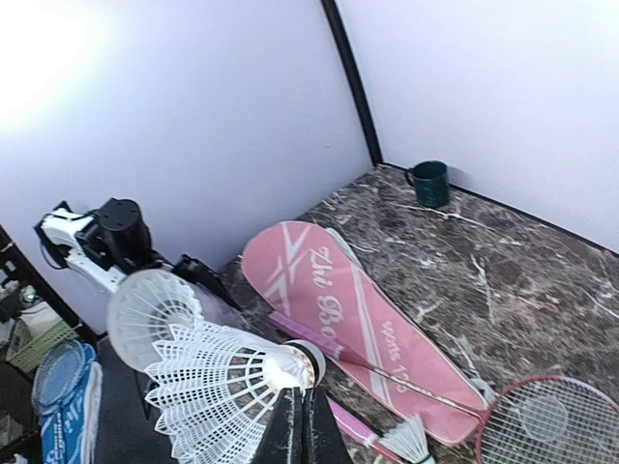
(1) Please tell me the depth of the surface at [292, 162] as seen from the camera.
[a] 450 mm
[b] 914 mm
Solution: b
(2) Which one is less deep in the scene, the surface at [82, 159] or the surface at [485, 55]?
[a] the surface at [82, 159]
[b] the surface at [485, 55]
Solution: b
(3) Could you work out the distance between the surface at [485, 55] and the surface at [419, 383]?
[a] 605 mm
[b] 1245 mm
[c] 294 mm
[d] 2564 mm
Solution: a
